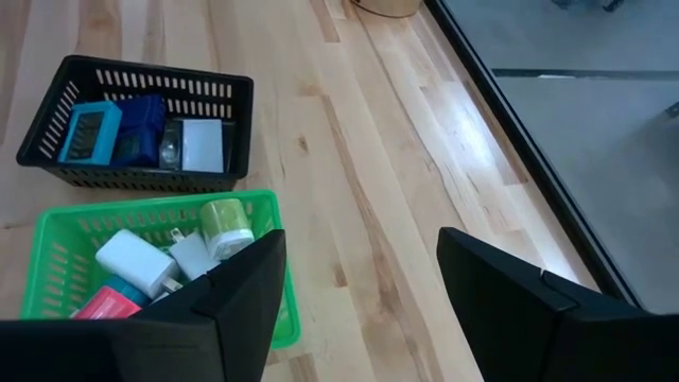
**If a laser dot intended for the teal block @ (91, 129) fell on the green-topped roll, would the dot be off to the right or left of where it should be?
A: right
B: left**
A

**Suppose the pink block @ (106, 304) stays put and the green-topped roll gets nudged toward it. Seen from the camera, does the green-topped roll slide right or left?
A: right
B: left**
B

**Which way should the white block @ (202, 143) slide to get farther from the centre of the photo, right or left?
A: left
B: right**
A

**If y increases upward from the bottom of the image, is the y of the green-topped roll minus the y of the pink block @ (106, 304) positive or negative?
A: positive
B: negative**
A

